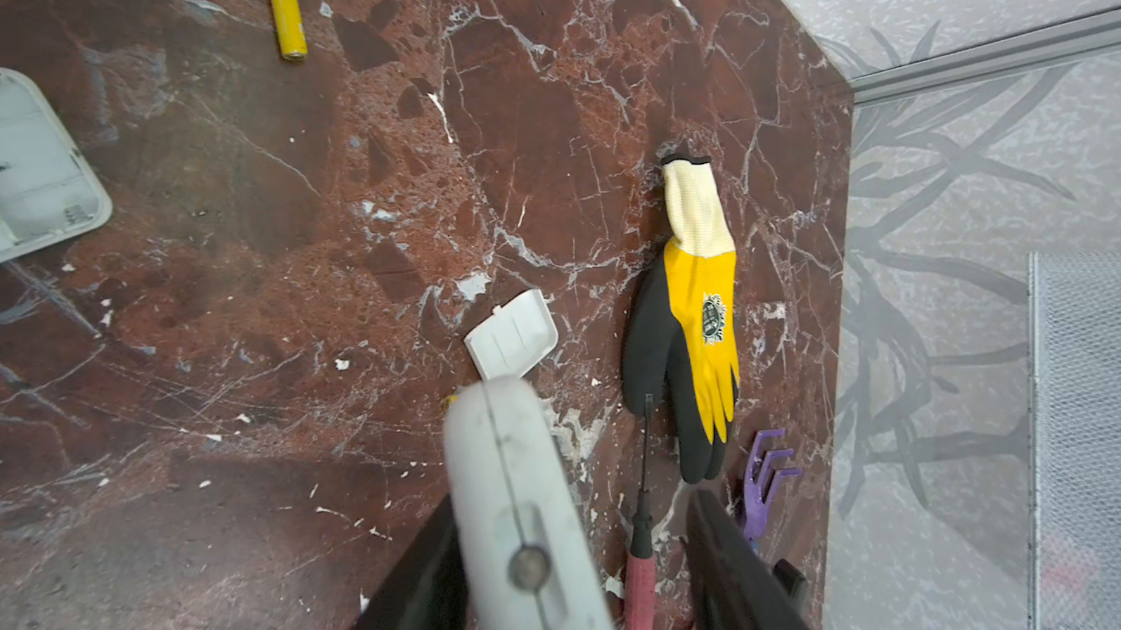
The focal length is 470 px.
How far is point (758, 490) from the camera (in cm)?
47.8
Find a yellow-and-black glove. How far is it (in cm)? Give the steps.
Location: (679, 336)
Edges: (680, 157), (680, 467)
Size in the image = 467 - 157 = 310 px
Physical size ≈ 22.7 cm
Distance = focal length × physical size / size in the image = 470 × 22.7 / 310 = 34.4 cm
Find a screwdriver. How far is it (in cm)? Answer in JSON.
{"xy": [642, 524], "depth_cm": 35.0}
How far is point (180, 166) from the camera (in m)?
0.191
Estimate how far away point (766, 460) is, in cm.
49.3
